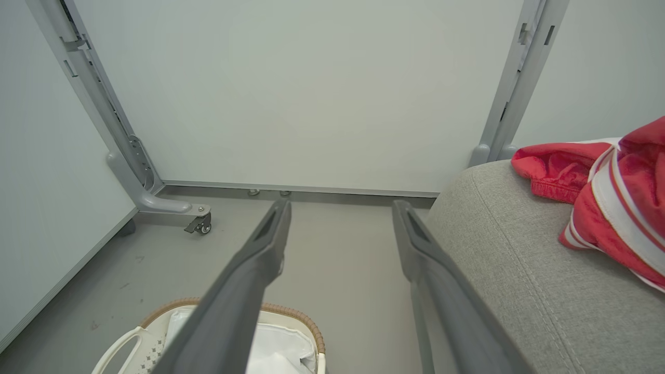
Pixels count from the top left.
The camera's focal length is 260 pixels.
Measured from the camera, the farther of the spot at pixel (x=250, y=292) and the spot at pixel (x=419, y=153) is the spot at pixel (x=419, y=153).
Comparing how far the spot at pixel (x=125, y=74) and the spot at pixel (x=526, y=71) are from the camera, the farther is the spot at pixel (x=125, y=74).
In camera coordinates, the spot at pixel (x=410, y=317) has a depth of 20.9 inches.
Measured from the camera, the spot at pixel (x=540, y=94) is 21.9 inches away.
The photo places the spot at pixel (x=190, y=173) at a depth of 31.8 inches.
From the spot at pixel (x=540, y=94) to the spot at pixel (x=190, y=173) it is 38.0 inches.
